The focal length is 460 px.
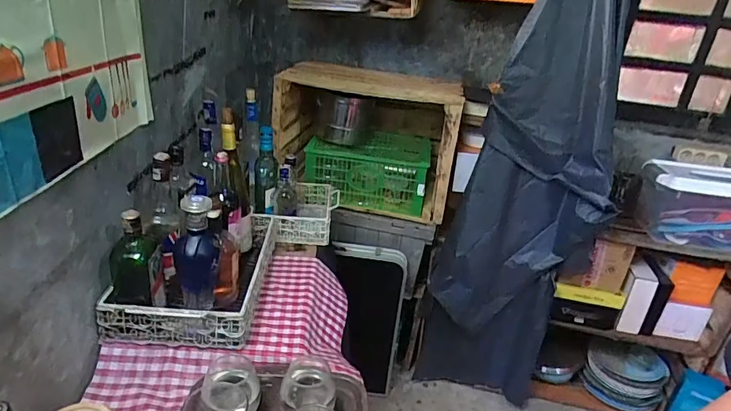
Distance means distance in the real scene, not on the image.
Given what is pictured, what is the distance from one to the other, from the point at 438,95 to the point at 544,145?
335 mm

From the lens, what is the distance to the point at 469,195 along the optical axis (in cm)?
143.5

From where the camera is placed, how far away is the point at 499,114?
1.25m

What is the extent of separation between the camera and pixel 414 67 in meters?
1.60

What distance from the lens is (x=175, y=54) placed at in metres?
1.14

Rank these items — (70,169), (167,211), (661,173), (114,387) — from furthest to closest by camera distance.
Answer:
(661,173) → (167,211) → (114,387) → (70,169)

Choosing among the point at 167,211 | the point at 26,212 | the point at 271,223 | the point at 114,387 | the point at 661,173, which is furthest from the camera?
the point at 661,173

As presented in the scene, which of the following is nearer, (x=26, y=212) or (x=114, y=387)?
(x=26, y=212)

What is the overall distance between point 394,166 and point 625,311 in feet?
2.95

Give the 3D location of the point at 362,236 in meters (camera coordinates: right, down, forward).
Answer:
(-0.009, 0.102, 1.499)

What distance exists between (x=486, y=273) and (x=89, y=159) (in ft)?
3.77

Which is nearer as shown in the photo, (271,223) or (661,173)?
(271,223)

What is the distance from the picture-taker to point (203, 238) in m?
0.77

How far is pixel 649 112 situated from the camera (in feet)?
4.97

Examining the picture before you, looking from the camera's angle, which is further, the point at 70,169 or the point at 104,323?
the point at 104,323

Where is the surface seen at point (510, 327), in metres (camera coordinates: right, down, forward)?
(0.510, 0.427, 1.608)

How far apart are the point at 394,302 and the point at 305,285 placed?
2.033 feet

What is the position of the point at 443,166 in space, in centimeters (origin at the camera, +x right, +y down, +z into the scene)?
(23.8, -11.8, 140.0)

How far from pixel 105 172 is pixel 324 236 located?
1.777 ft

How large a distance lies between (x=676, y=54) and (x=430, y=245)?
973mm

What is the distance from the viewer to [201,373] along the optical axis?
80.5 centimetres

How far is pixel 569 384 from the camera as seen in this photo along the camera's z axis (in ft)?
5.55

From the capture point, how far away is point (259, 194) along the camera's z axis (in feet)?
3.85
